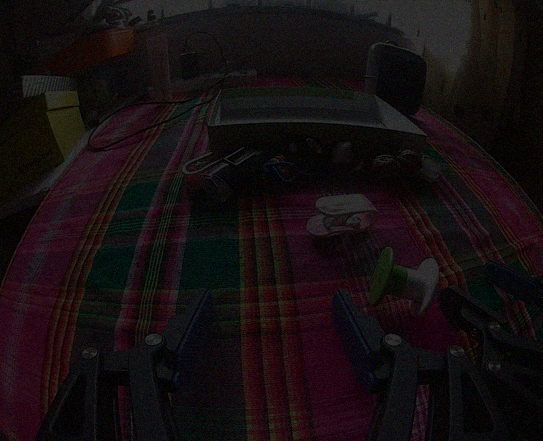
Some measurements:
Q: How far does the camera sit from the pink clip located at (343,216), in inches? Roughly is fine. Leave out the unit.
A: 6
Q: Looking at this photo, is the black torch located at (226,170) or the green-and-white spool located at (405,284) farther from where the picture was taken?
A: black torch
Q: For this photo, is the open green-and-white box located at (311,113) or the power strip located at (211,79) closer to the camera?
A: open green-and-white box
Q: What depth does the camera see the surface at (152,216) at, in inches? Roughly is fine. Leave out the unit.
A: 7
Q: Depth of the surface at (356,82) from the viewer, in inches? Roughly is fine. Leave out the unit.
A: 22
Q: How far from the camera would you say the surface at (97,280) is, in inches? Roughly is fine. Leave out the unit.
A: 5
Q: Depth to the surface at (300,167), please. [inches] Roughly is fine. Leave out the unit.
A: 8
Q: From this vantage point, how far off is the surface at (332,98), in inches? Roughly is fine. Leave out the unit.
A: 13
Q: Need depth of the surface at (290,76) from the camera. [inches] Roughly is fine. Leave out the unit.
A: 21
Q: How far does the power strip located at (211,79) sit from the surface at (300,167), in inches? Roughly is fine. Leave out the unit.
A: 16
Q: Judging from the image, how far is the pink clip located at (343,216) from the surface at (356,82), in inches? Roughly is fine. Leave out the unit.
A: 24
